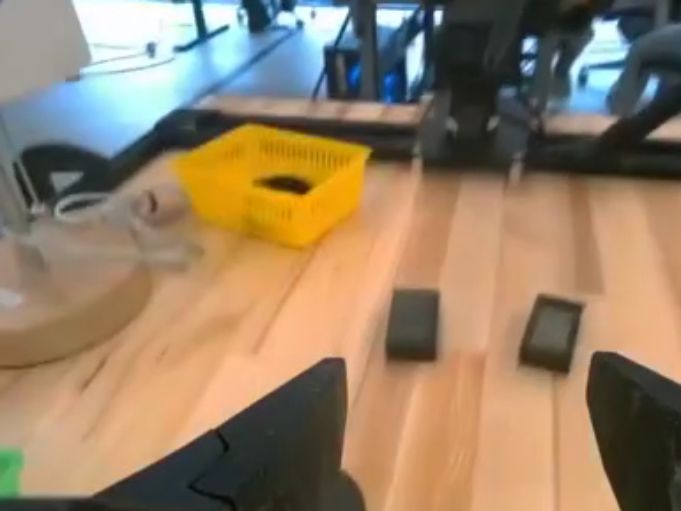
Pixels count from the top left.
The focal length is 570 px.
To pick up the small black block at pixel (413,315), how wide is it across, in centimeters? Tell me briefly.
The estimated width of the small black block at pixel (413,315) is 3.4 centimeters.
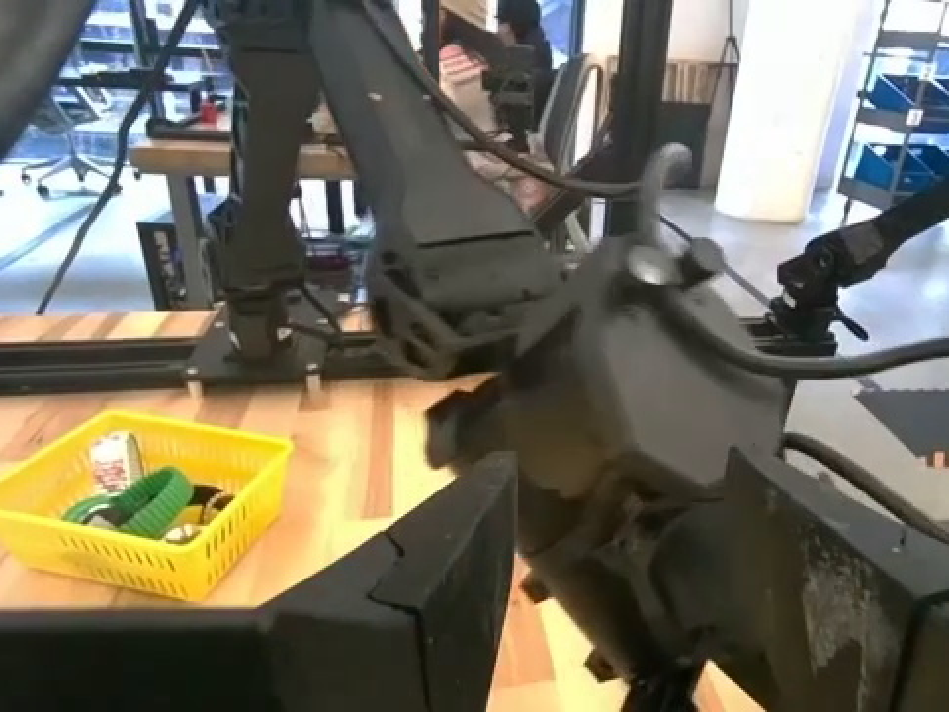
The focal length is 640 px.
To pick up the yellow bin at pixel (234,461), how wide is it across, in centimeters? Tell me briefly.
The estimated width of the yellow bin at pixel (234,461) is 17.3 centimeters.
